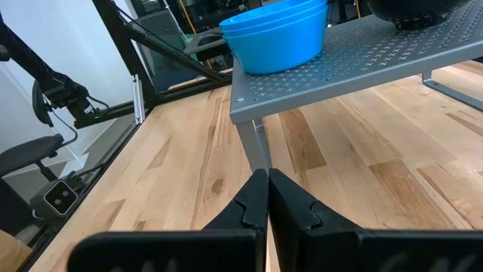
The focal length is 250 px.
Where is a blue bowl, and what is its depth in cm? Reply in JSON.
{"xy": [275, 49], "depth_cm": 24.0}
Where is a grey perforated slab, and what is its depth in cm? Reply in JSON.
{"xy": [374, 54], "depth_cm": 23.4}
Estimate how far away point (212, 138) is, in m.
0.48
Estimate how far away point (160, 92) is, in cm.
79.1
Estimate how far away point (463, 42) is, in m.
0.20
